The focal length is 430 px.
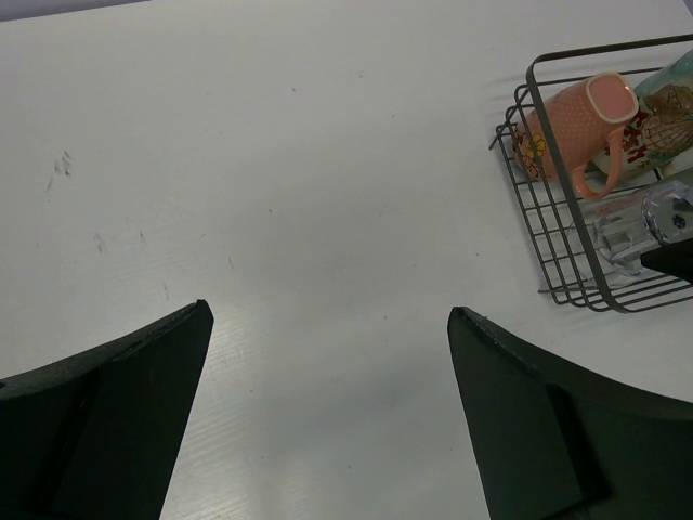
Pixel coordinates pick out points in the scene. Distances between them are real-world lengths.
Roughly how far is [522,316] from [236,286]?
0.30 metres

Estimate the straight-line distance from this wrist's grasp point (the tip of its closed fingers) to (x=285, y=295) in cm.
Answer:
27.1

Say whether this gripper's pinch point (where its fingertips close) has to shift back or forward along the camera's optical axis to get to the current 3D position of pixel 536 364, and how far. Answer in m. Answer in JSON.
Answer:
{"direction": "back", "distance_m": 0.058}

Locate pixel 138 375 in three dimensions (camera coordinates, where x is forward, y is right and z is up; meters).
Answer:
(0.100, -0.049, -0.027)

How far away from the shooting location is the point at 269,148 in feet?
1.47

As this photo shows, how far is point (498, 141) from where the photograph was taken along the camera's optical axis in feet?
1.64

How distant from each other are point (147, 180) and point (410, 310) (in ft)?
0.96

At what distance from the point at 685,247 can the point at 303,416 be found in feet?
1.12

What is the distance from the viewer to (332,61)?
48.8 cm

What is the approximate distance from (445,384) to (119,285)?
1.071 feet

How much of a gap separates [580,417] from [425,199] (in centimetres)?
41.3

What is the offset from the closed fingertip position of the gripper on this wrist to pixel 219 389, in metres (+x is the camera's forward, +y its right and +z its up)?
(0.235, -0.108, -0.098)

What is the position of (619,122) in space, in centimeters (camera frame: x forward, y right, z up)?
(37.5, 24.6, 12.5)

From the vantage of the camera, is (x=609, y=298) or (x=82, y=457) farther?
(x=609, y=298)

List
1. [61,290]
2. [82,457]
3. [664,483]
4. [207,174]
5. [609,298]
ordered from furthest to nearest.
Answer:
[207,174]
[61,290]
[609,298]
[82,457]
[664,483]

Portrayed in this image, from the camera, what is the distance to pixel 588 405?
65 millimetres

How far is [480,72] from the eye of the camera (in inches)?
20.47

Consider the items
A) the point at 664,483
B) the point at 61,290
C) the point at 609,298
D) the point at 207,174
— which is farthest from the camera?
the point at 207,174

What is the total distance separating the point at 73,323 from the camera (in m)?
0.38

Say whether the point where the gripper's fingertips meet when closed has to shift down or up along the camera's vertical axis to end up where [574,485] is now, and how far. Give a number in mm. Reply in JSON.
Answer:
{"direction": "down", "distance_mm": 19}

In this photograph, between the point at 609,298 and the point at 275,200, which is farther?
the point at 275,200

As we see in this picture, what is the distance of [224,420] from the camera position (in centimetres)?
37.9

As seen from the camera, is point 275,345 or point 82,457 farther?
point 275,345

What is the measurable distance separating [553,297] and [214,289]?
14.07 inches

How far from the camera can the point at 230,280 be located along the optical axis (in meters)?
0.41

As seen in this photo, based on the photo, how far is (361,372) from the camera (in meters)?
0.41

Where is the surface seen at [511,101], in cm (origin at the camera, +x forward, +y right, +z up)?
(51.7, 20.5, 19.8)
